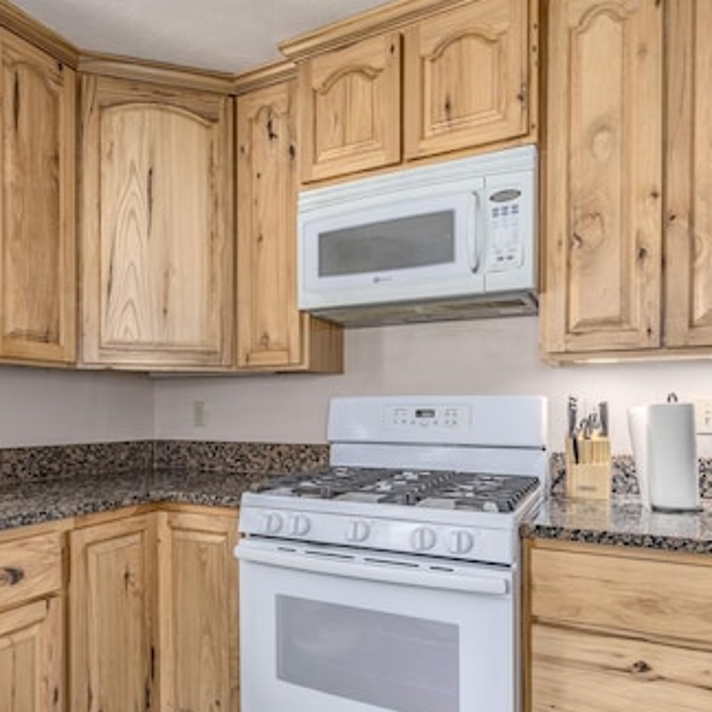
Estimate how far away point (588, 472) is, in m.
1.834
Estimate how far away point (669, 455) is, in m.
1.658
